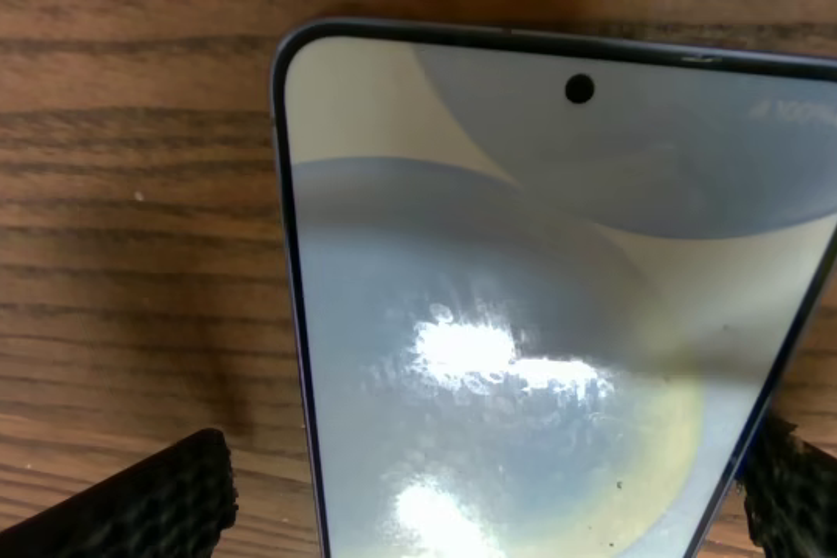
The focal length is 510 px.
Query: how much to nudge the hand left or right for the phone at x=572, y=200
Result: 1.5 centimeters to the right
